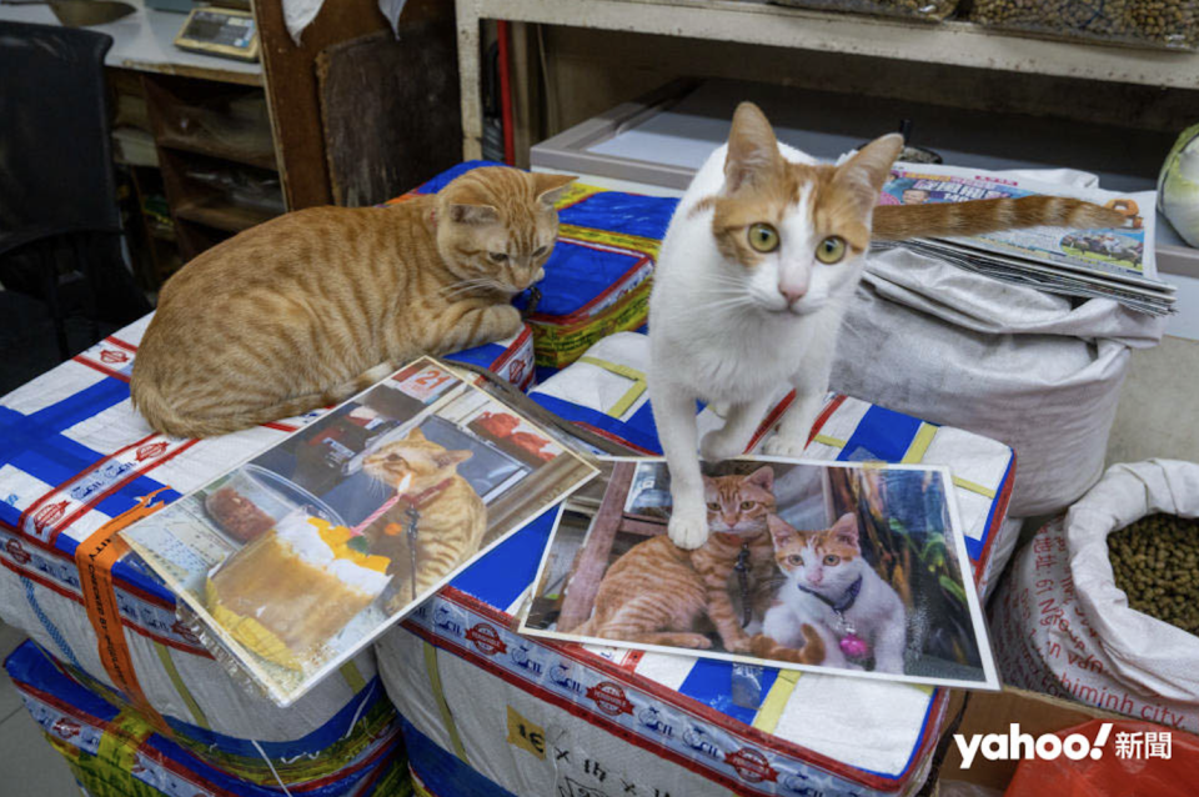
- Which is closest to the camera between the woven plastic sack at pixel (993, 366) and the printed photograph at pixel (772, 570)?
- the printed photograph
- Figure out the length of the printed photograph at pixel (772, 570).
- 28.0 cm
